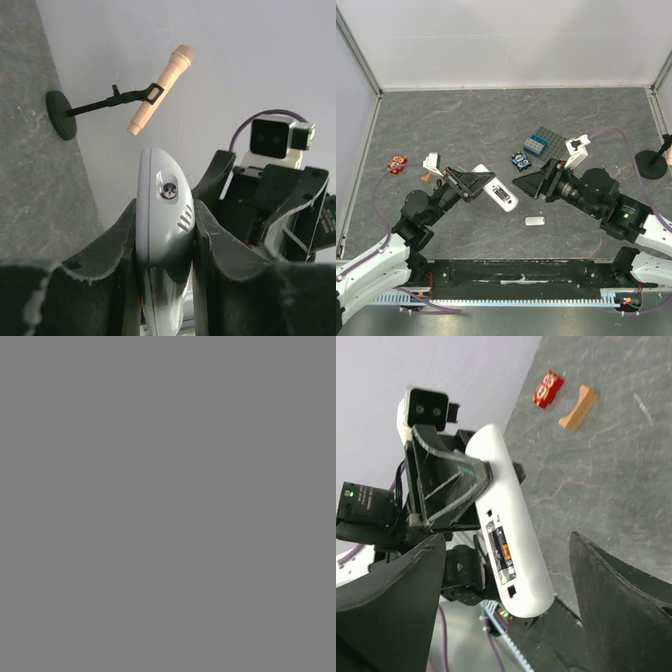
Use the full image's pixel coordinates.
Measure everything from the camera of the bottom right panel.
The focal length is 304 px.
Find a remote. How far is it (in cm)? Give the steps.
Location: (509, 518)
Edge pixels: (477, 431), (534, 616)
Apparent size = √((534 − 477)² + (616 − 431)²) = 194 px
Actual size ≈ 14.1 cm
Depth = focal length × actual size ÷ apparent size = 304 × 14.1 ÷ 194 = 22.1 cm
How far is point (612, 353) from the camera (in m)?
0.517
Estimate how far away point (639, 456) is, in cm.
42.1
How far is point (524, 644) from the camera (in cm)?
49.9
